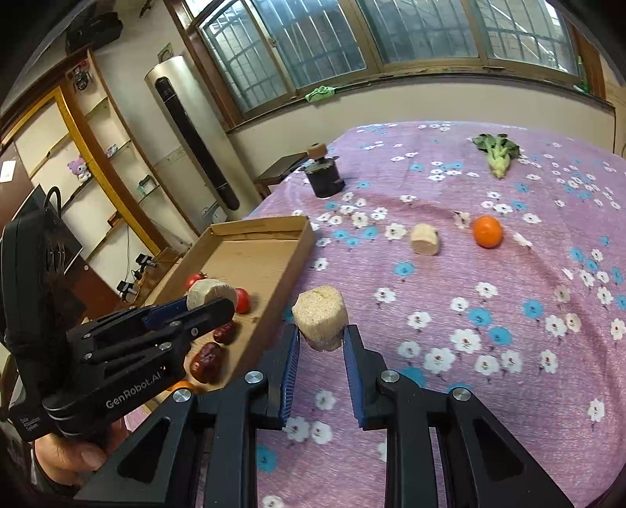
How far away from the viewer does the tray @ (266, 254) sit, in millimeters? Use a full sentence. From the lens, the tray @ (266, 254) is about 341mm away.
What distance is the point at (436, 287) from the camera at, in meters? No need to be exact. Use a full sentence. The estimated depth of the point at (436, 287) from the camera is 0.21m.
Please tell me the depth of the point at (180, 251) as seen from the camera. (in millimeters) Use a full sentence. From the viewpoint of this photo, the point at (180, 251) is 1872mm away.
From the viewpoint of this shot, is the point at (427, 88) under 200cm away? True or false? True.
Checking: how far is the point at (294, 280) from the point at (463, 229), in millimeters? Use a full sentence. The distance separating the point at (294, 280) and the point at (463, 229) is roughly 211mm.
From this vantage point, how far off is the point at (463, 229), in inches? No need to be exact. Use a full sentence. The point at (463, 229) lies at roughly 10in from the camera.
